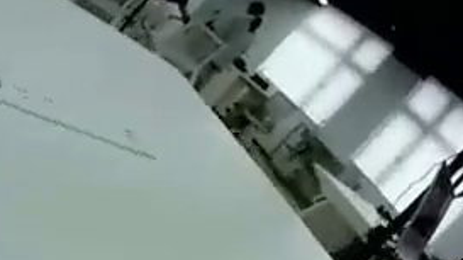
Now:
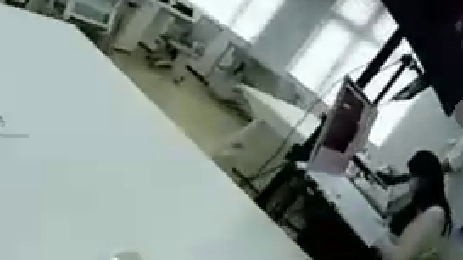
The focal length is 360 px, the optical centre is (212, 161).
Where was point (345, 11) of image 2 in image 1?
[414, 105]
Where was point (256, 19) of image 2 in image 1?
[328, 103]
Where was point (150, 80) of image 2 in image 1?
hidden
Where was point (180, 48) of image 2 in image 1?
[251, 119]
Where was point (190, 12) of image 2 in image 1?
[265, 86]
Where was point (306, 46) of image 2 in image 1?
[372, 137]
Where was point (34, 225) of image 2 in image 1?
[170, 245]
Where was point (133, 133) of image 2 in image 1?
[242, 183]
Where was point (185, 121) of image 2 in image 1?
hidden
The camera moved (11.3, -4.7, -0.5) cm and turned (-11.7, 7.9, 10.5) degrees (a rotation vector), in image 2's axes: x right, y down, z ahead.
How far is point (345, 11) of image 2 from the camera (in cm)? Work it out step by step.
Same point in image 1: (414, 105)
Lens distortion: too large to triangulate
Depth ≈ 460.2 cm
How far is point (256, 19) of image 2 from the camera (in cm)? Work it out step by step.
Same point in image 1: (328, 103)
Lens distortion: too large to triangulate
Depth ≈ 509.0 cm
